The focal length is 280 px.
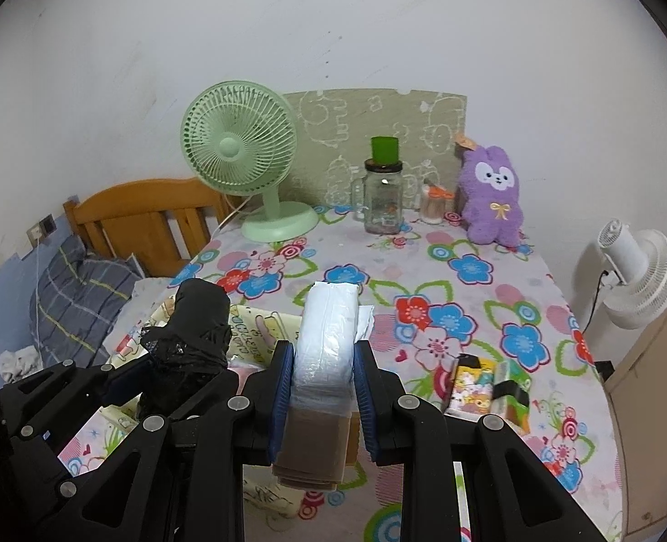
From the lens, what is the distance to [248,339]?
0.887 ft

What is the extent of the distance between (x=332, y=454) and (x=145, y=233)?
3.239ft

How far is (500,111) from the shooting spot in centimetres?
46.4

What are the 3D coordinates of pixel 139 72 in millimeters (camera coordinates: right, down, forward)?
(-548, -581, 506)

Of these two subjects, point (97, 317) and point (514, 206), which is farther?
point (97, 317)

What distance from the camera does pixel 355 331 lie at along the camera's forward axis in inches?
4.79

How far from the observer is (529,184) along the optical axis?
21.24 inches

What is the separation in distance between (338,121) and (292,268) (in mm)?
349

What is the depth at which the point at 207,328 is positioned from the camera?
14.3 cm

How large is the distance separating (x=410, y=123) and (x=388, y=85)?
0.096m

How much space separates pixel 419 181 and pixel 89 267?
1174 millimetres

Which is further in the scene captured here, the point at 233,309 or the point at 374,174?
the point at 374,174

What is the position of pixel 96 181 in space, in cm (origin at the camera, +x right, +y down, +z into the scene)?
(-90.0, -35.4, 74.9)

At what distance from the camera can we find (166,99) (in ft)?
1.835

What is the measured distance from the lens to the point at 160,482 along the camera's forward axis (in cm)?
4.4

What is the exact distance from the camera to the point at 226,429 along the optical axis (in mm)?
63

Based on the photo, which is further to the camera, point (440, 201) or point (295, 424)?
point (440, 201)

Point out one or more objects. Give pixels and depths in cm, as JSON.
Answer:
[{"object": "white wrapped pack", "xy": [326, 331], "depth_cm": 11.9}, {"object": "tabletop", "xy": [484, 294], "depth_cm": 38.6}]
